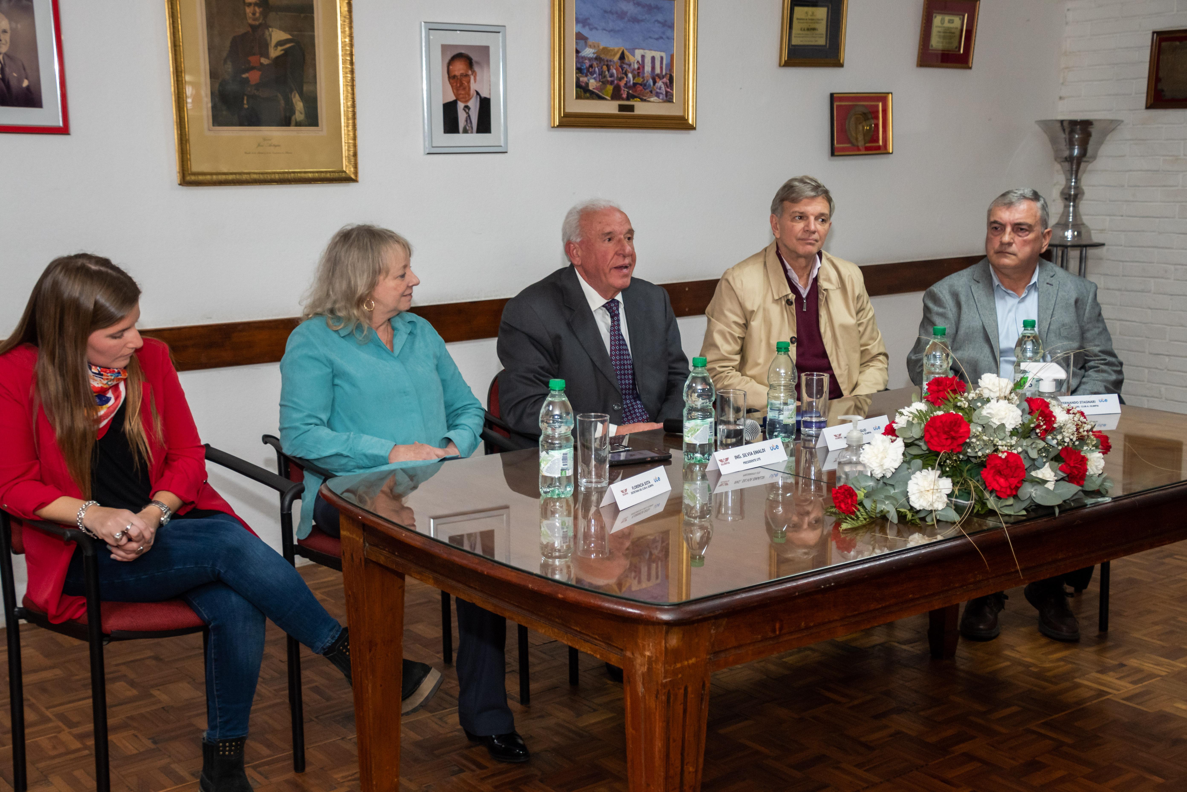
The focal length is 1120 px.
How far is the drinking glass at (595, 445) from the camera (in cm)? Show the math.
Opposite edges: (593, 413), (594, 486)
True size ≈ 15.6 cm
Size in pixels = √((594 - 593)² + (486 - 413)²) = 73 px
Depth = focal length · true size / size in pixels = 1120 · 15.6 / 73 = 239.3 cm
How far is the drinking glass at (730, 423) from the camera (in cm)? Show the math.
Opposite edges: (730, 388), (730, 448)
True size ≈ 14.4 cm
Size in pixels = 448 - 388 = 60 px
Depth = focal length · true size / size in pixels = 1120 · 14.4 / 60 = 268.8 cm
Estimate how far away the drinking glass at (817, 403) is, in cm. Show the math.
Opposite edges: (814, 372), (814, 442)
True size ≈ 18.2 cm
Size in pixels = 442 - 372 = 70 px
Depth = focal length · true size / size in pixels = 1120 · 18.2 / 70 = 291.2 cm
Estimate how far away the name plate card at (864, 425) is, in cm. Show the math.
Opposite edges: (821, 437), (888, 423)
True size ≈ 16.3 cm
Size in pixels = √((888 - 821)² + (437 - 423)²) = 68 px
Depth = focal length · true size / size in pixels = 1120 · 16.3 / 68 = 268.5 cm
